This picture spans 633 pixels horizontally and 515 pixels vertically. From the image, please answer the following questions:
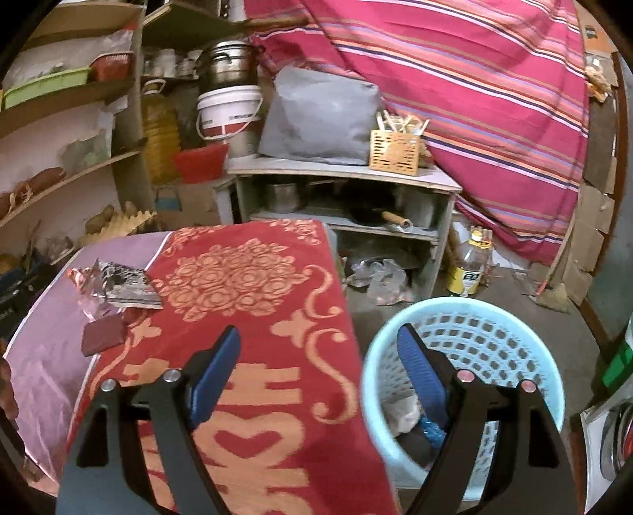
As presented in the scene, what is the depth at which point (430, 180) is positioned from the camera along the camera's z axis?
65.5 centimetres

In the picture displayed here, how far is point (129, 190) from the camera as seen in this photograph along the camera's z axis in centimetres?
76.3

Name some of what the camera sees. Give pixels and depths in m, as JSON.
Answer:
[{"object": "wrappers", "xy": [122, 283], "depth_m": 0.267}, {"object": "grey low cabinet", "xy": [348, 198], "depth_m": 0.886}, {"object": "plastic bottle", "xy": [471, 261], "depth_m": 0.901}, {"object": "light blue basket", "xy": [495, 336], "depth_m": 0.260}]

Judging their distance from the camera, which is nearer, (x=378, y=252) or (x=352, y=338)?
(x=352, y=338)

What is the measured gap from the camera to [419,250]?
96.8 cm

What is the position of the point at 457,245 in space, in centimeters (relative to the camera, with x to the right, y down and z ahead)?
(63.2, -6.6, 97.6)

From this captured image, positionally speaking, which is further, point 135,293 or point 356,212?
point 356,212

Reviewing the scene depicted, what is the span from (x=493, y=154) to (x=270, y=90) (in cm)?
107.1

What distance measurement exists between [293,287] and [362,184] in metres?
0.76

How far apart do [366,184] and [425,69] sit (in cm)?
59.4

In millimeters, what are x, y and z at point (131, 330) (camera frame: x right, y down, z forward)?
(-255, 96, 250)

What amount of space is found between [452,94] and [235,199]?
99.3cm

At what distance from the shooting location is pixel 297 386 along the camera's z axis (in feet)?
0.68

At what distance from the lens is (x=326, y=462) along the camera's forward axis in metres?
0.14

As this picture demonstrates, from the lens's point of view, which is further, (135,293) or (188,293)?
(188,293)

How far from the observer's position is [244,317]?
286 millimetres

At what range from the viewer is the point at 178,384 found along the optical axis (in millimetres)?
64

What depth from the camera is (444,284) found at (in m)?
1.04
